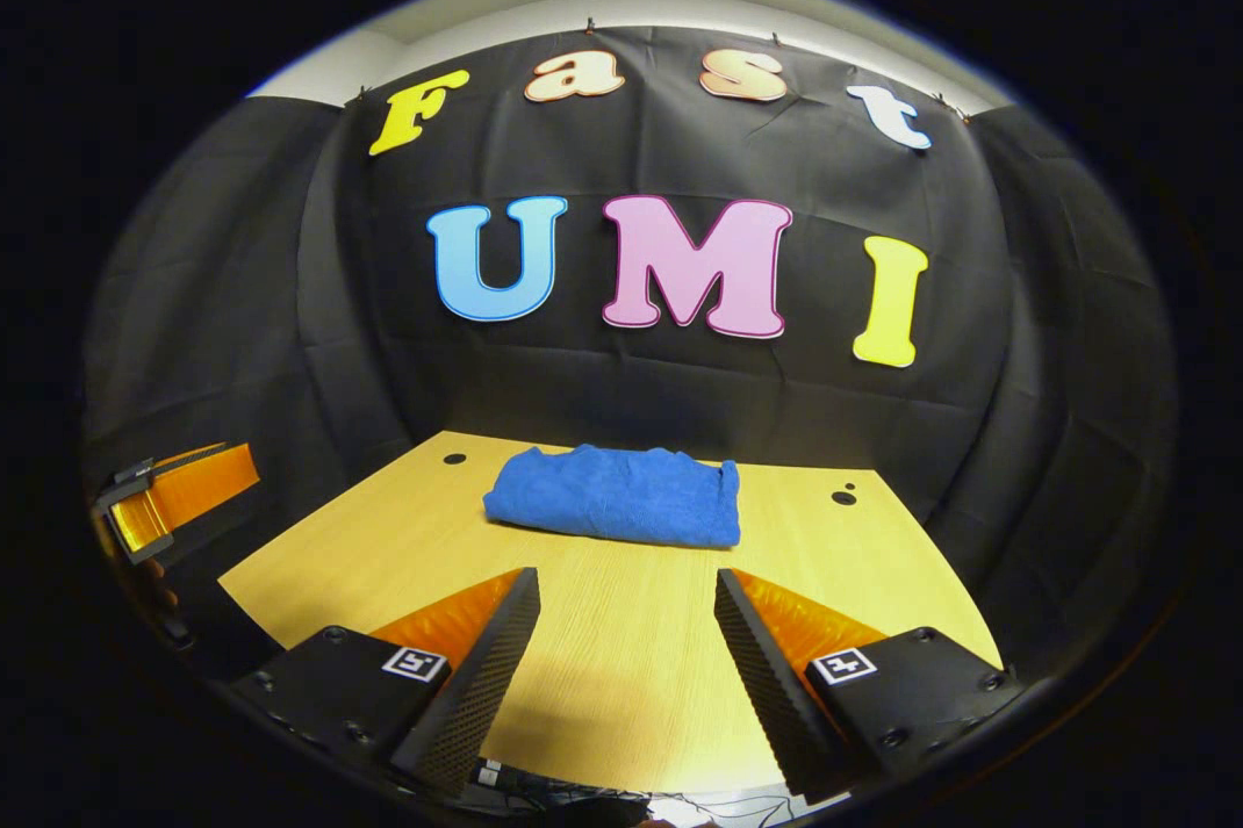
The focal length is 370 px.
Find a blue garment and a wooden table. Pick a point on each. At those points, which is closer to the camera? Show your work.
Blue garment: pixel (620, 495), depth: about 62.8 cm
Wooden table: pixel (597, 654), depth: about 32.6 cm
Comparison: 32.6 < 62.8
Answer: wooden table
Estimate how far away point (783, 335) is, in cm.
67.0
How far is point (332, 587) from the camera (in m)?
0.35
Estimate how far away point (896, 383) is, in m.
0.66
